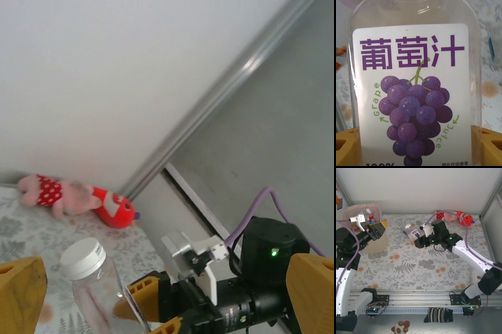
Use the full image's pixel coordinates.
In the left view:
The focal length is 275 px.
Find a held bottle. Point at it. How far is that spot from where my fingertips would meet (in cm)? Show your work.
Where the fingertips would meet: pixel (166, 269), depth ≈ 9.3 cm
Held bottle: pixel (90, 278), depth ≈ 25.1 cm
Forward = object depth − fingertip depth = 25.1 − 9.3 = 15.8 cm
Right of the fingertips ≈ -6.6 cm
Down from the fingertips ≈ 6.8 cm
Straight-line distance = √(forward² + right² + down²) = √(15.8² + (-6.6)² + 6.8²) = 18.4 cm
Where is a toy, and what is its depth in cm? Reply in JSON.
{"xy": [73, 198], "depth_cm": 73.8}
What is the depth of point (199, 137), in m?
1.03
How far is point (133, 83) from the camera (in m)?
0.76
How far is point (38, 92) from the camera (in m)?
0.62
